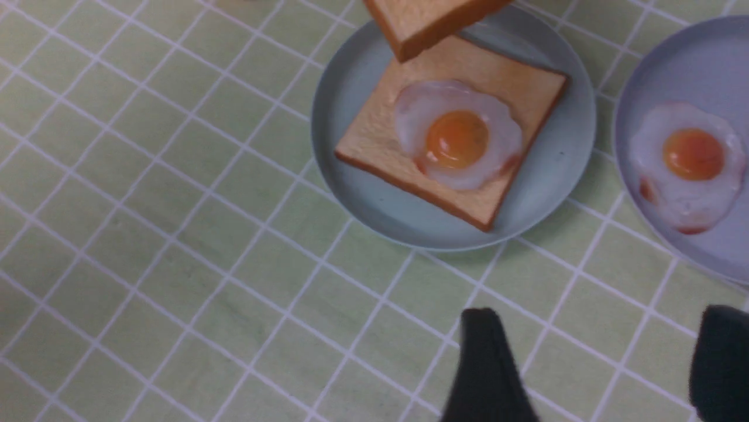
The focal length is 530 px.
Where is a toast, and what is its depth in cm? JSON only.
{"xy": [526, 87], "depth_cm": 35.3}
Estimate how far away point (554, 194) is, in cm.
33.9
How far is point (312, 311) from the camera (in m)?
0.339
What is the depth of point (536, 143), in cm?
36.1
